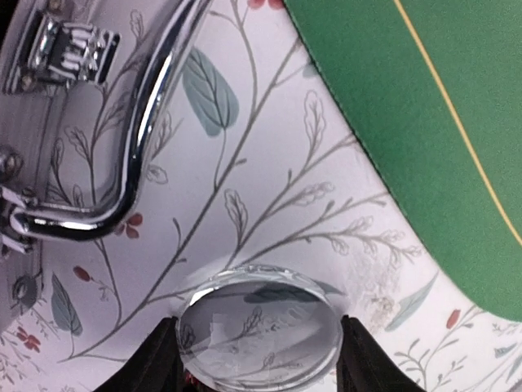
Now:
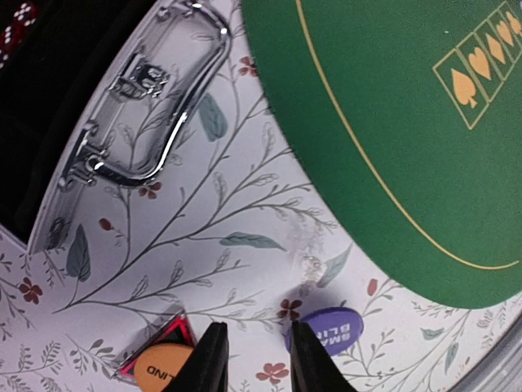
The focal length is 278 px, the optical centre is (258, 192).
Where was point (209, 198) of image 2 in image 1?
[221, 233]
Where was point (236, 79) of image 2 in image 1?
[243, 18]
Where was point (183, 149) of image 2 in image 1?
[167, 156]
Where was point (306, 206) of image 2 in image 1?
[378, 229]
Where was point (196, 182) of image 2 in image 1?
[197, 209]
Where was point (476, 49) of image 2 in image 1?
out of view
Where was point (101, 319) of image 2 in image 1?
[109, 372]
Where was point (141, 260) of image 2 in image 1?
[138, 316]
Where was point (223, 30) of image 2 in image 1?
out of view
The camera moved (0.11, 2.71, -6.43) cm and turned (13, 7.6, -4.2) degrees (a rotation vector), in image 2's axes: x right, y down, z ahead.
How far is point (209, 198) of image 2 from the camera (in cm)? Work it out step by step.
In image 1: (221, 233)
Lens distortion: small
With the camera's turn undone = (221, 233) rotated by (-13, -7.6, 4.2) degrees = (173, 299)
Shift in y = 299 − 198 = 101 px
Pixels from centre = 299 − 192 = 107 px
Depth = (focal length × move down − pixels from centre × move ahead) / shift = (278 × 2.71 − 107 × (-6.43)) / 101 = (753.38 − (-688.01)) / 101 = 1441.39 / 101 = 14.3 cm
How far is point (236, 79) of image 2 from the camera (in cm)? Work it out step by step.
In image 1: (243, 18)
Lens distortion: too large to triangulate
Depth by eye ≈ 14.5 cm
